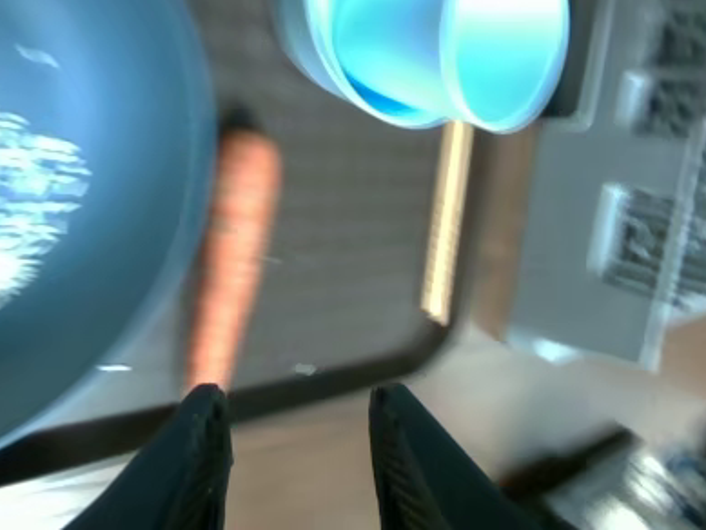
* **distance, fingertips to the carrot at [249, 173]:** 6.4 inches
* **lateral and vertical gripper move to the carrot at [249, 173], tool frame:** left by 0.8 inches and down by 1.0 inches
